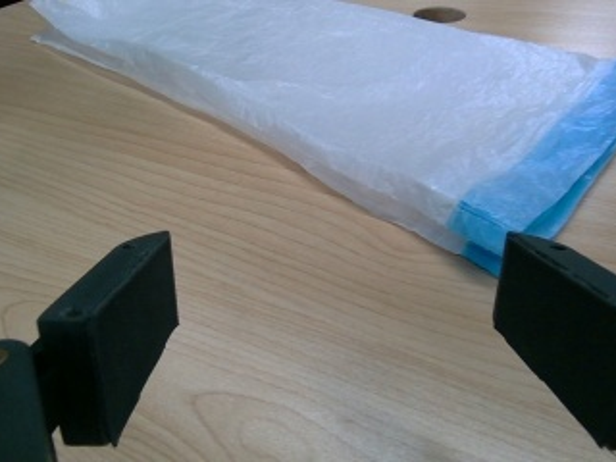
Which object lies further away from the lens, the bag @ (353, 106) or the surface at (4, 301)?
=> The bag @ (353, 106)
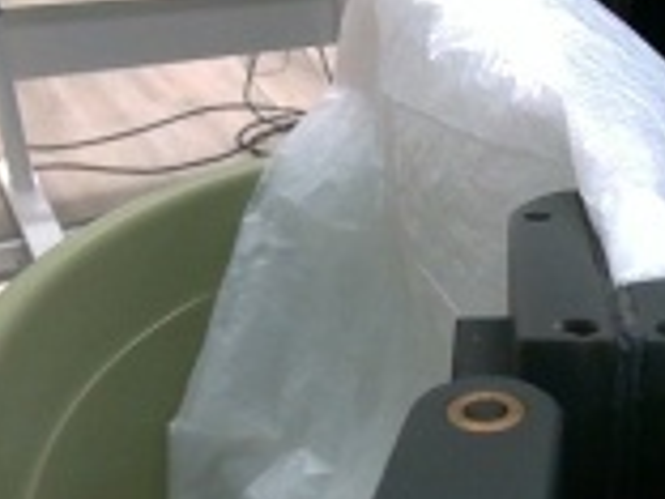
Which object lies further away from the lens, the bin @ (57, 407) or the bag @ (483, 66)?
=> The bin
